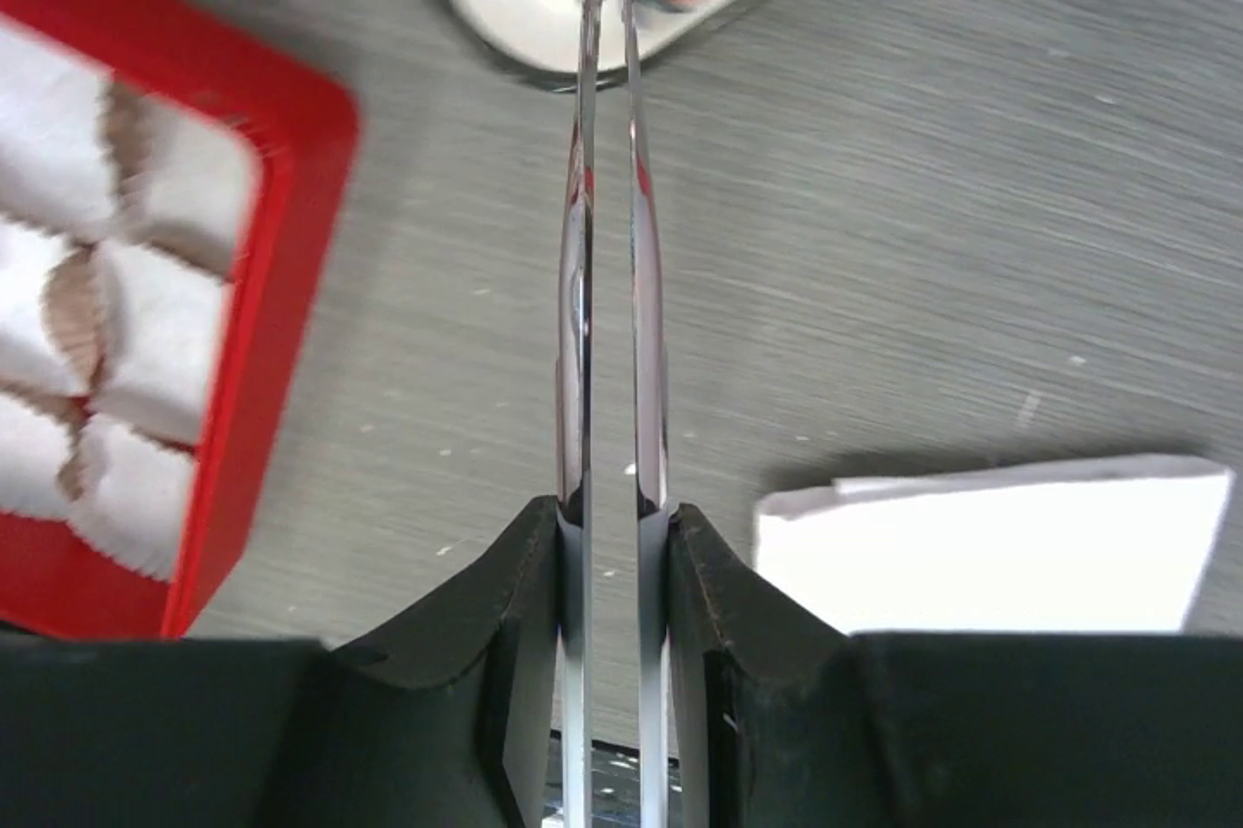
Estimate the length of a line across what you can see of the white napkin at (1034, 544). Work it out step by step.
True span ≈ 17.5 cm
Endpoints: (757, 544), (1212, 544)
Span in pixels = 1212 - 757 = 455 px
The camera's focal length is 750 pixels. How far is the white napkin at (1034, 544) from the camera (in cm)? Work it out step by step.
Depth = focal length × true span / span in pixels = 750 × 17.5 / 455 = 28.8 cm
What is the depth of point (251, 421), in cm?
27.5
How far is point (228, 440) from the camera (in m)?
0.260
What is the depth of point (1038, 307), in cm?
26.3
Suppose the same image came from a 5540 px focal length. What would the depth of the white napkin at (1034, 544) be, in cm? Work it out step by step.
Depth = focal length × true span / span in pixels = 5540 × 17.5 / 455 = 213.1 cm
